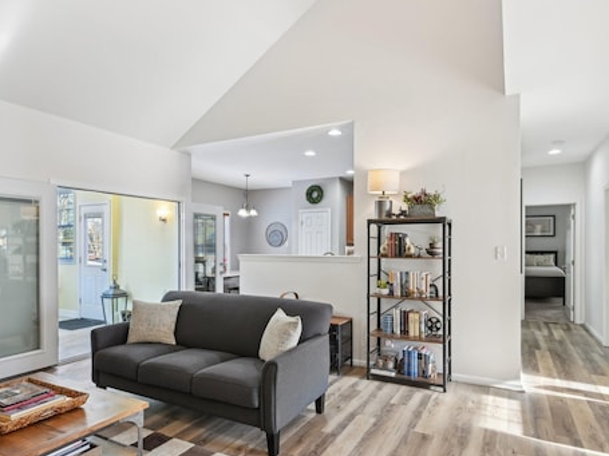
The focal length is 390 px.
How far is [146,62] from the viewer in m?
4.01

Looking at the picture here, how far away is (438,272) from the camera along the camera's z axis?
3736 mm

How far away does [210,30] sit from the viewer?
3943 millimetres

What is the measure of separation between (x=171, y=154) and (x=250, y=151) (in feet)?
3.56

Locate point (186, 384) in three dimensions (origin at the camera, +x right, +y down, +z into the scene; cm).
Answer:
(-77, 103, 258)

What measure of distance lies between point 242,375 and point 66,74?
10.7 feet

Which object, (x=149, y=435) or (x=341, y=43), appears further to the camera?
(x=341, y=43)

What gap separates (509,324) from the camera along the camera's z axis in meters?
3.41

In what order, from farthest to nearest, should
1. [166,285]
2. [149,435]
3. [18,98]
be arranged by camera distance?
[166,285] > [18,98] > [149,435]

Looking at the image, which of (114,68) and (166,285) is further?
(166,285)

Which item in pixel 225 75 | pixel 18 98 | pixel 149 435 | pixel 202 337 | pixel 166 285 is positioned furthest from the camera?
pixel 166 285

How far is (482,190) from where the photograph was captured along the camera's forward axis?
3565mm

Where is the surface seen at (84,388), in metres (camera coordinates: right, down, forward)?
(-1.28, 0.94, 2.30)

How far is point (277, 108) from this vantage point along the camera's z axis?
4539 mm

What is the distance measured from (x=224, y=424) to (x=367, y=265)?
6.45ft

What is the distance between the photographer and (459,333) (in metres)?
3.60

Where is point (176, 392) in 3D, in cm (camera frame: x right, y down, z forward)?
(-87, 112, 267)

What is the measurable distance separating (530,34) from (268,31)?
2.67m

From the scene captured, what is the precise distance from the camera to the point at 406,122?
12.8 ft

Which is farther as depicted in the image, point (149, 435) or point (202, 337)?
point (202, 337)

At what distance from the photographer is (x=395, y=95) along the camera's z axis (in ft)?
12.9

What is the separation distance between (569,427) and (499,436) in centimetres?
56

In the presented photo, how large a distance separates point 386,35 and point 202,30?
1.78 metres
